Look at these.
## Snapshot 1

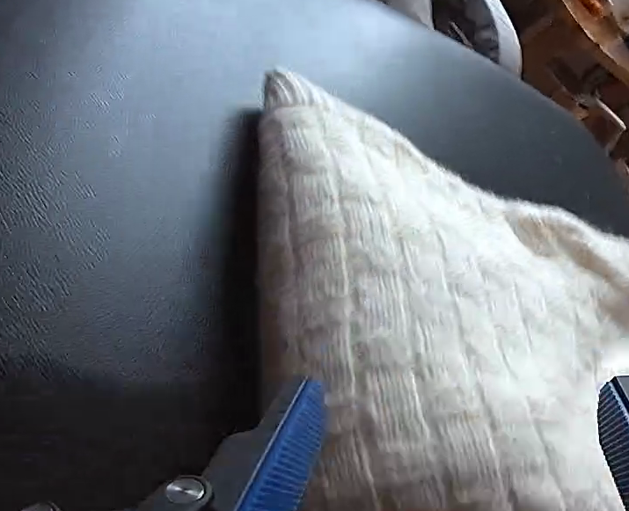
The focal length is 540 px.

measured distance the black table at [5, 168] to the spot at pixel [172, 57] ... 5.1 inches
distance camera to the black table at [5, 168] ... 8.4 inches
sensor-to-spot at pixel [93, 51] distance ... 10.6 inches
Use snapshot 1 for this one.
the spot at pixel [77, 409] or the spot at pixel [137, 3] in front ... the spot at pixel [77, 409]
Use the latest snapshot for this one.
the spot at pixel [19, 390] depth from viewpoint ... 7.1 inches
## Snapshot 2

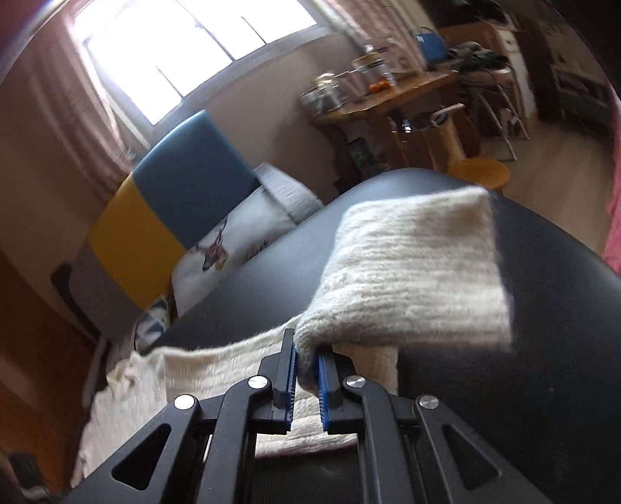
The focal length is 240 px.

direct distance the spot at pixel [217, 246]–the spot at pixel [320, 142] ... 29.7 inches
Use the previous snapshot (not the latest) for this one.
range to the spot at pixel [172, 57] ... 11.9 inches
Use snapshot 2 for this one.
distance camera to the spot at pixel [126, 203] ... 28.8 inches
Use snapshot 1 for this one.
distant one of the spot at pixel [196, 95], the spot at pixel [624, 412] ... the spot at pixel [196, 95]
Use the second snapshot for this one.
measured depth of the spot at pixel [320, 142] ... 41.6 inches
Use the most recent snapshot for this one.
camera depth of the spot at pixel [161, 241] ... 31.8 inches
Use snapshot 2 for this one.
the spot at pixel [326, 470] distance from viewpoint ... 4.6 inches
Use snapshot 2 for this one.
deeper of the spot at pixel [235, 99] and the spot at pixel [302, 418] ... the spot at pixel [235, 99]
